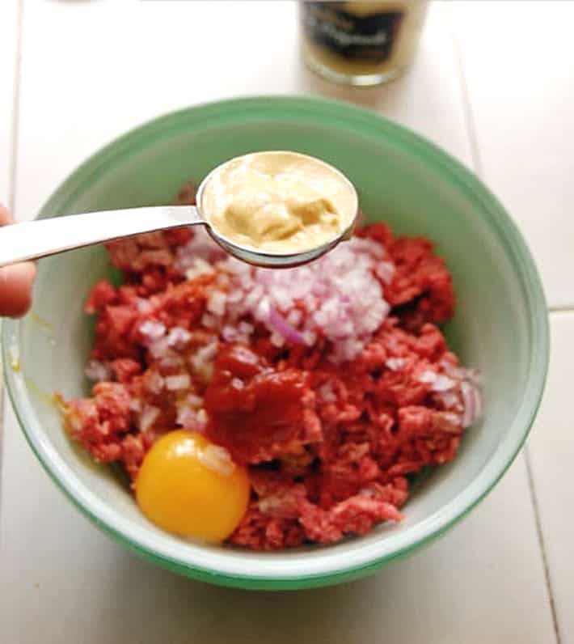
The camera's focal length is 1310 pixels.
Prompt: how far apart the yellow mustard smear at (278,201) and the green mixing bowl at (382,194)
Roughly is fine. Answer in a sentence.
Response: Measured in 3D, the distance from the yellow mustard smear at (278,201) to the green mixing bowl at (382,194) is 8 centimeters.

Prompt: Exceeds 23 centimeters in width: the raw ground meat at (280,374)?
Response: No

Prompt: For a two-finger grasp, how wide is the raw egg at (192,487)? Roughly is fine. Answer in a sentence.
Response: The estimated width of the raw egg at (192,487) is 4 centimeters.

